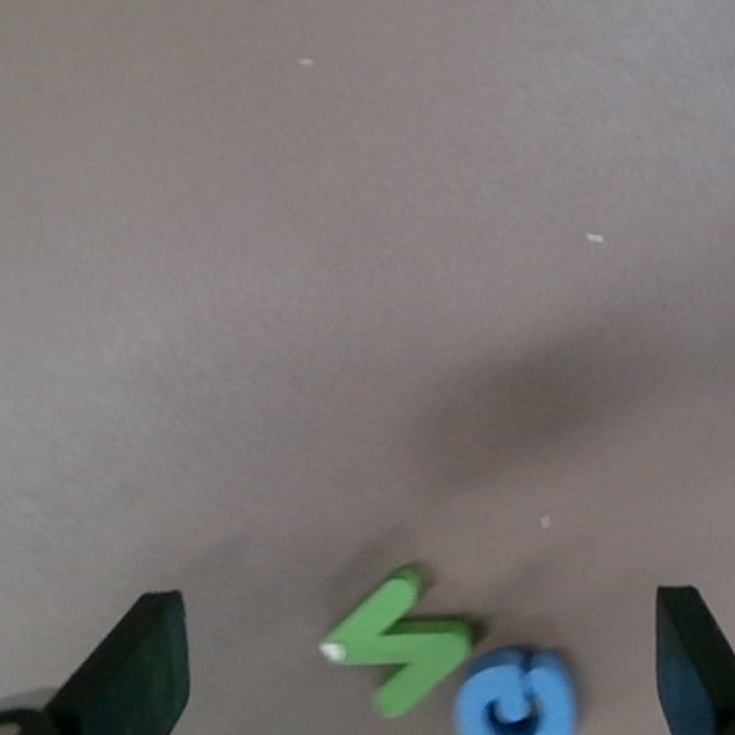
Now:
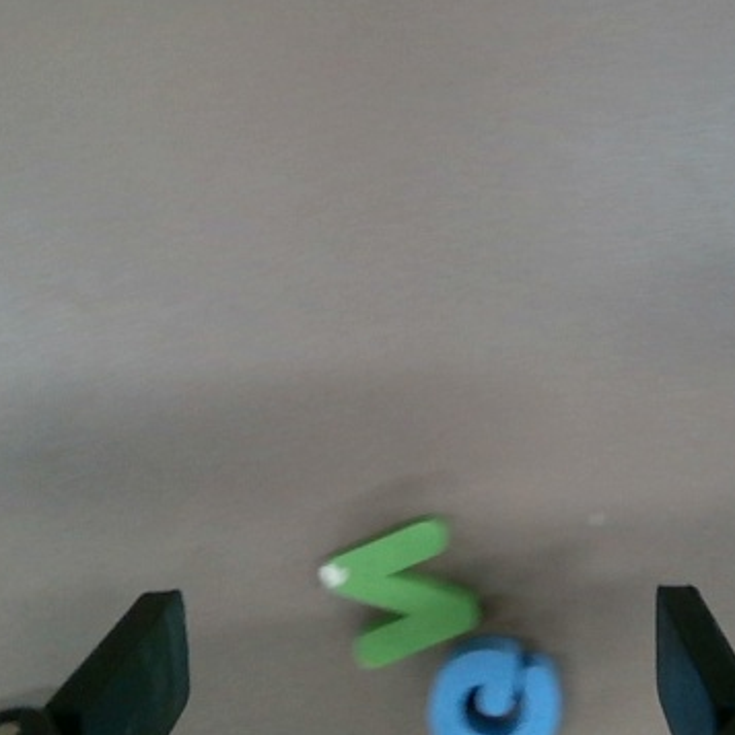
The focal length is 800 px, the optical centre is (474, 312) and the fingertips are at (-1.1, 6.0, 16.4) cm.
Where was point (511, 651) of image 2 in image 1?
[514, 661]
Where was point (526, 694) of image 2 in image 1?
[537, 696]
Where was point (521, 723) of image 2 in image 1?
[542, 722]
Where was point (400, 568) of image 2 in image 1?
[386, 626]
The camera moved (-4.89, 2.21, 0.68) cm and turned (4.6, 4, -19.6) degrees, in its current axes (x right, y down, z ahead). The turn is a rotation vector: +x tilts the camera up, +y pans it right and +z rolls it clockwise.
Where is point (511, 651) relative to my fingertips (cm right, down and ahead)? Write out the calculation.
Match in image 1: (514, 661)
Lens distortion: small
With the camera's turn undone = (514, 661) rotated by (-4.6, -4, 19.6) degrees = (324, 724)
Shift in x = 324 − 511 = -187 px
Pixels from centre = 324 − 474 = -150 px
Depth = (focal length × move right − pixels from centre × move ahead) ÷ shift = (800 × (-4.89) − (-150) × 0.68) ÷ (-187) = (-3912 − (-102)) ÷ (-187) = -3810 ÷ (-187) = 20.4 cm
Right of the camera = (x − centre x) × depth ÷ focal length = (511 − 474) × 20.4 ÷ 800 = 0.9 cm
Down from the camera = (y − centre y) × depth ÷ focal length = (651 − 312) × 20.4 ÷ 800 = 8.6 cm
Offset = (right, down, depth) − fingertips = (0.9, 8.6, 20.4) − (-1.1, 6.0, 16.4) = (2.0, 2.6, 4.0) cm
Would the fingertips close on that exact spot? no
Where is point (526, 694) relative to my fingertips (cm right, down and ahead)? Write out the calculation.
Match in image 1: (537, 696)
Lens distortion: small
With the camera's turn undone = (537, 696) rotated by (-4.6, -4, 19.6) degrees = (334, 768)
Shift in x = 334 − 526 = -192 px
Pixels from centre = 334 − 474 = -140 px
Depth = (focal length × move right − pixels from centre × move ahead) ÷ shift = (800 × (-4.89) − (-140) × 0.68) ÷ (-192) = (-3912 − (-95.2)) ÷ (-192) = -3816.8 ÷ (-192) = 19.9 cm
Right of the camera = (x − centre x) × depth ÷ focal length = (526 − 474) × 19.9 ÷ 800 = 1.3 cm
Down from the camera = (y − centre y) × depth ÷ focal length = (694 − 312) × 19.9 ÷ 800 = 9.5 cm
Offset = (right, down, depth) − fingertips = (1.3, 9.5, 19.9) − (-1.1, 6.0, 16.4) = (2.4, 3.5, 3.5) cm
Would the fingertips close on that exact spot? no
